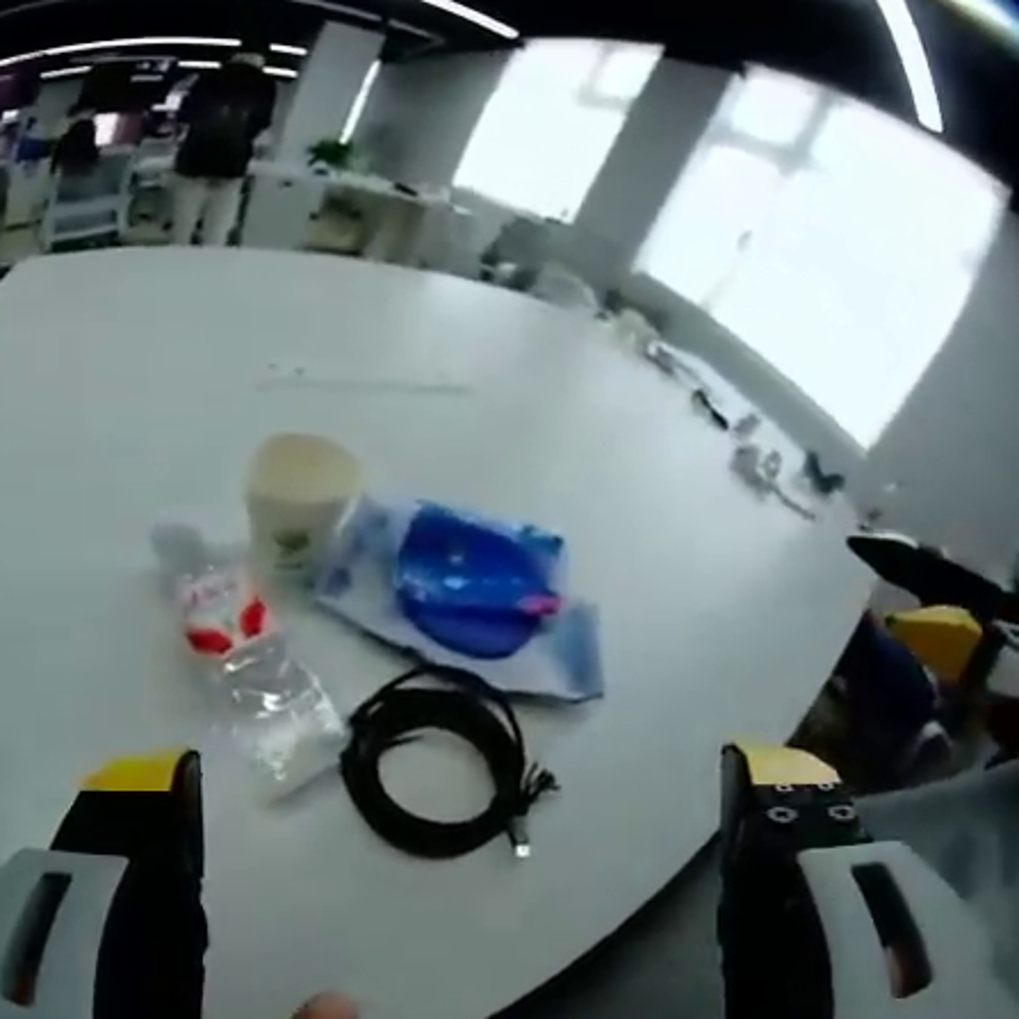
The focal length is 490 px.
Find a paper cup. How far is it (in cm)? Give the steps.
Position in the image: (304, 479)
Endpoints: (303, 434), (303, 575)
Size in the image = 575 - 434 = 141 px
Real size ~ 9.5 cm
Distance from the camera = focal length * real size / size in the image = 490 * 9.5 / 141 = 33.0 cm
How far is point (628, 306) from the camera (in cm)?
248.1
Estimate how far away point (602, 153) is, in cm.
236.7
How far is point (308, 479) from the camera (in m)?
0.30
